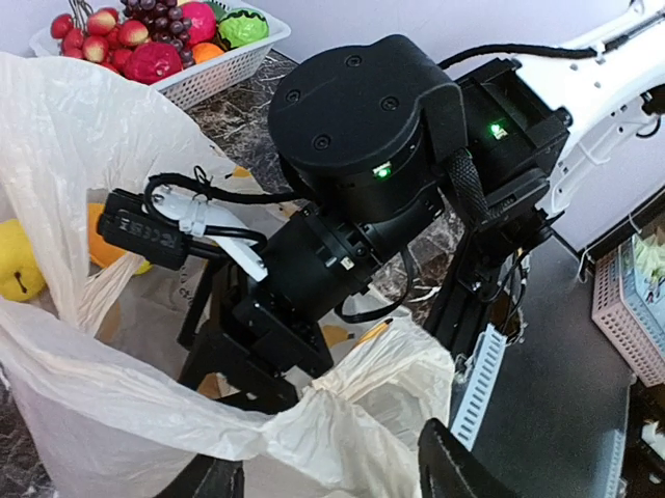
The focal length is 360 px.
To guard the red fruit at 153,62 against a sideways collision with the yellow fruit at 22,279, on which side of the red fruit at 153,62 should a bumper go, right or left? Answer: left
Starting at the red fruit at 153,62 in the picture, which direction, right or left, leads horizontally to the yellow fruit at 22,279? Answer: left
